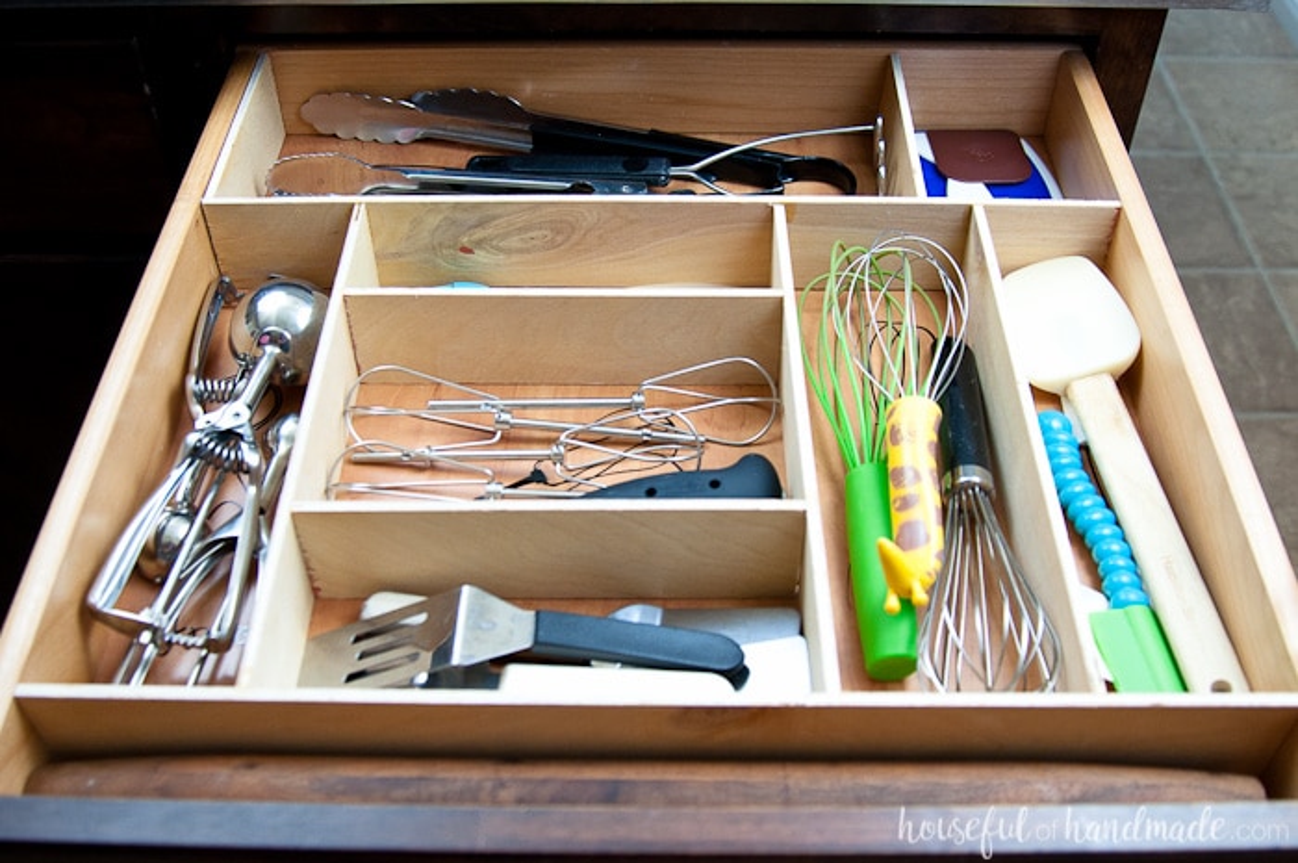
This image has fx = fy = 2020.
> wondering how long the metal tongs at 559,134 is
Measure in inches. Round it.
12
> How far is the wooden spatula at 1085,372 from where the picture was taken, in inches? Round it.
37
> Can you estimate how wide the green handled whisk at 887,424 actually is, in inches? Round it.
2
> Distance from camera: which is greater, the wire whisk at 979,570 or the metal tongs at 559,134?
metal tongs
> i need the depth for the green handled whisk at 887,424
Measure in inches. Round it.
35
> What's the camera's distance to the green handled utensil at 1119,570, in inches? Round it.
35
